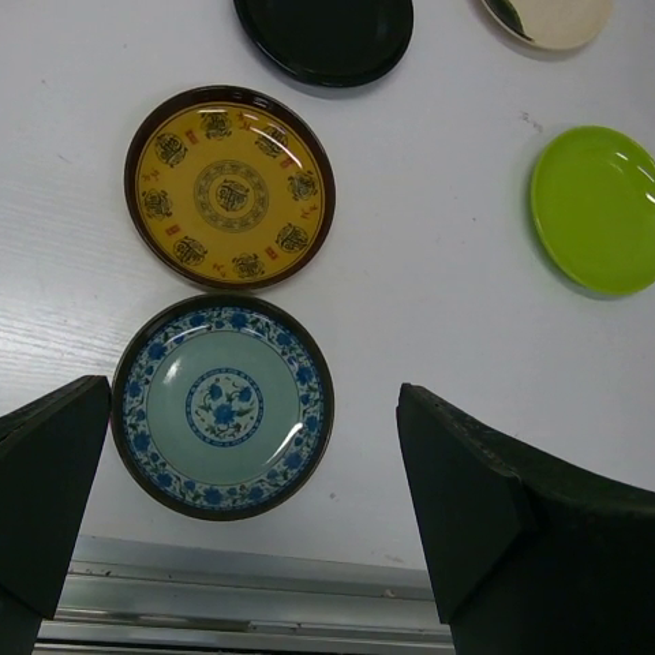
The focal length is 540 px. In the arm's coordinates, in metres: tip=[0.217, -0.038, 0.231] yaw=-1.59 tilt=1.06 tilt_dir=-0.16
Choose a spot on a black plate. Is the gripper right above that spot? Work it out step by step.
Black plate: at (326, 34)
Where the gripper would land: (179, 407)
Offset right in the image ≈ 0.102 m
Offset up in the image ≈ 0.294 m
Image right, in the arm's axes = (cos(yaw), sin(yaw)) = (cos(-1.59), sin(-1.59)) = (-0.019, -1.000)
Image up, in the arm's axes = (-sin(yaw), cos(yaw)) = (1.000, -0.019)
Move = offset right * image right + offset up * image up = 0.102 * (-0.019, -1.000) + 0.294 * (1.000, -0.019) = (0.292, -0.108) m
Goal = tip + move = (0.217, -0.038) + (0.292, -0.108) = (0.509, -0.146) m
Length of the move = sqrt(0.292^2 + (-0.108)^2) = 0.311 m
Lined up (within 0.02 m)? 0.311 >= 0.02, so no
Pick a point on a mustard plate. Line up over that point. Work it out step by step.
Mustard plate: at (229, 188)
Where the gripper would land: (179, 407)
Offset right in the image ≈ 0.030 m
Offset up in the image ≈ 0.158 m
Image right, in the arm's axes = (cos(yaw), sin(yaw)) = (cos(-1.59), sin(-1.59)) = (-0.019, -1.000)
Image up, in the arm's axes = (-sin(yaw), cos(yaw)) = (1.000, -0.019)
Move = offset right * image right + offset up * image up = 0.030 * (-0.019, -1.000) + 0.158 * (1.000, -0.019) = (0.157, -0.033) m
Goal = tip + move = (0.217, -0.038) + (0.157, -0.033) = (0.374, -0.071) m
Length of the move = sqrt(0.157^2 + (-0.033)^2) = 0.160 m
Lined up before moving (within 0.02 m)? 0.160 >= 0.02, so no
